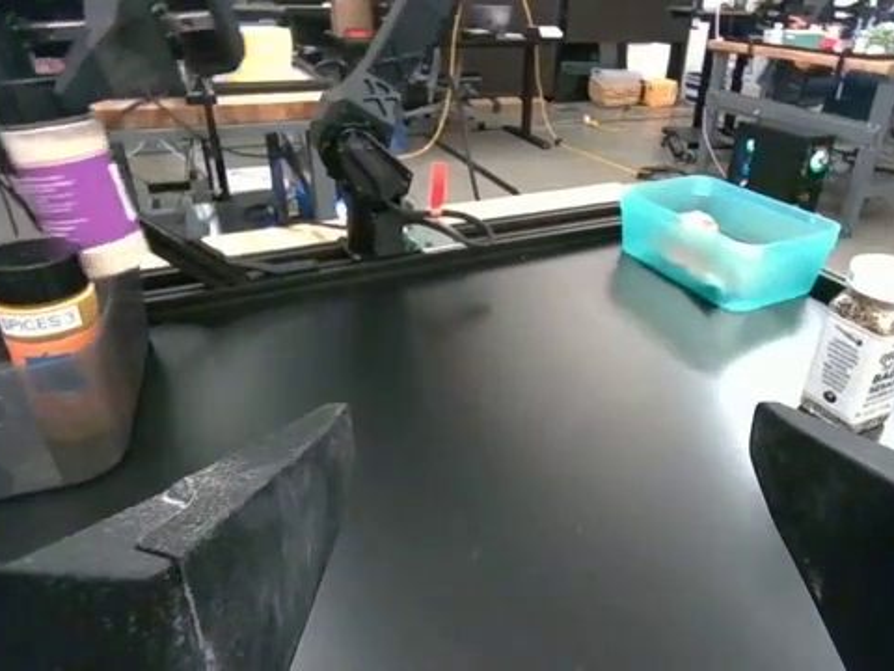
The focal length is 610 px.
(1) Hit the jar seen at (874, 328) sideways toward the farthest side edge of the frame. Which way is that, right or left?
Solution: left
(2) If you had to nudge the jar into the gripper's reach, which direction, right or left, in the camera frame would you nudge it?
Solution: left
